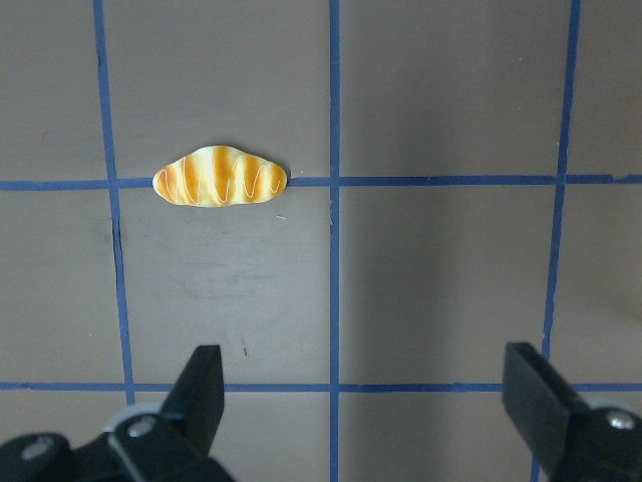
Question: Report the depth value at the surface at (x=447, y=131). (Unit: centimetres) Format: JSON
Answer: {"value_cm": 49.7}

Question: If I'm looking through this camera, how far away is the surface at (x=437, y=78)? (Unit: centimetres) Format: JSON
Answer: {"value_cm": 48.7}

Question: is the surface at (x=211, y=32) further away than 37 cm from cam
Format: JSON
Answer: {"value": true}

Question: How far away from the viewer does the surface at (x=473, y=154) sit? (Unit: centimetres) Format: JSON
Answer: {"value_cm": 50.1}

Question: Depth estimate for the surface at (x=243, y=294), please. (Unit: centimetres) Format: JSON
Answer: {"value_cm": 53.6}

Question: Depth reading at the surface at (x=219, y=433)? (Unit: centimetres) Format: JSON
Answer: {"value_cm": 56.9}

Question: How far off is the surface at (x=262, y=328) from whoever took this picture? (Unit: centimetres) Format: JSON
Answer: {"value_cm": 54.3}

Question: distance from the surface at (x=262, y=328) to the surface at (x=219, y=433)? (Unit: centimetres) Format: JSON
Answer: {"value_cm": 14.6}

